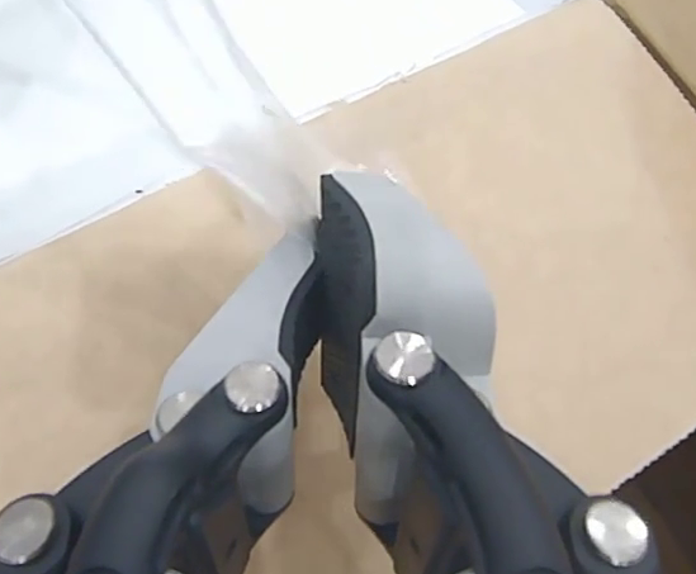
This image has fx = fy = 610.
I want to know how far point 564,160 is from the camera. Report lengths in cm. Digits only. 16.9
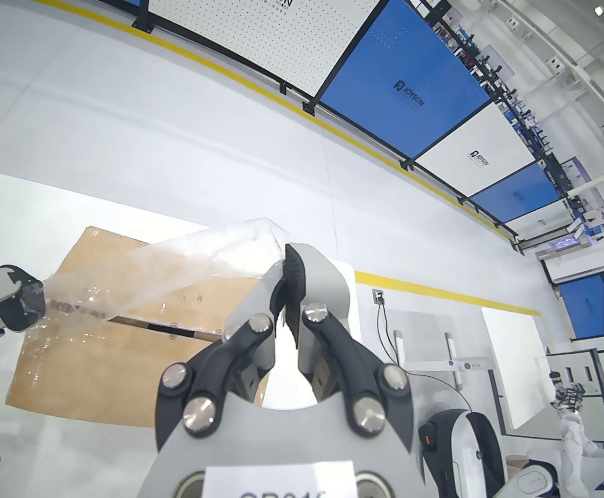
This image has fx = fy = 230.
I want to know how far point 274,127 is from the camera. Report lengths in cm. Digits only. 181.2
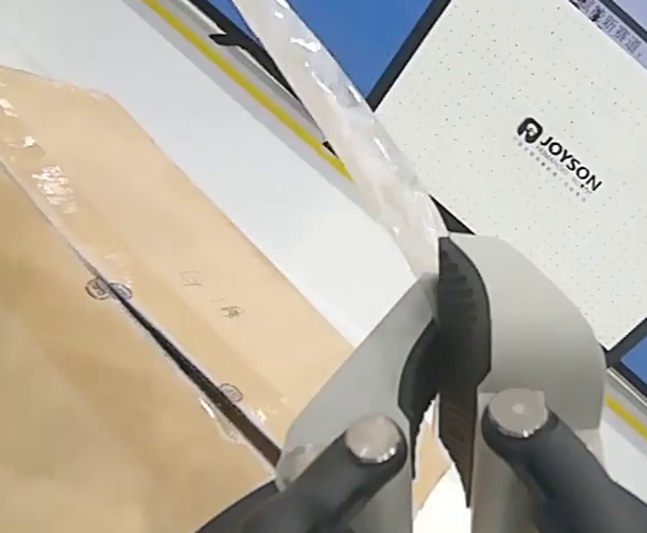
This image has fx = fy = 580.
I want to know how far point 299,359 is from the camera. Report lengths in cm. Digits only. 28.7
